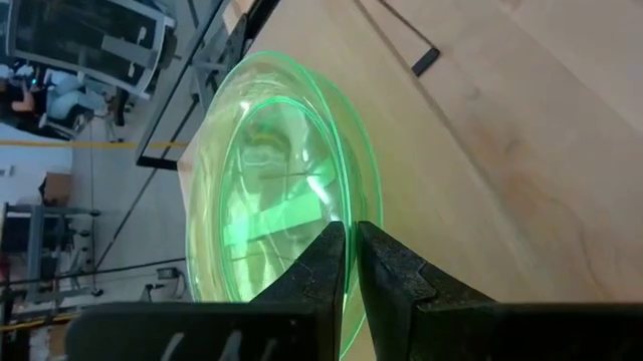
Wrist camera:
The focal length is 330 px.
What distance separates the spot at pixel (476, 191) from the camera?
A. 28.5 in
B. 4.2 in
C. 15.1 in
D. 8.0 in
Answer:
B
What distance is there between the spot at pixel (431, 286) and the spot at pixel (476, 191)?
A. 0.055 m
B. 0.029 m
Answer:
A
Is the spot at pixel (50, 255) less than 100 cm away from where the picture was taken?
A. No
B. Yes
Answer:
A
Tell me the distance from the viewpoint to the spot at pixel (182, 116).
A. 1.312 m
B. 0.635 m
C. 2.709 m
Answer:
C
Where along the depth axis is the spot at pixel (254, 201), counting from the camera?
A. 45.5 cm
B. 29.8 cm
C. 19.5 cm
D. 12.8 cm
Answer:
C
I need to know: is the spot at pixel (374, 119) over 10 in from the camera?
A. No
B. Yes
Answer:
A
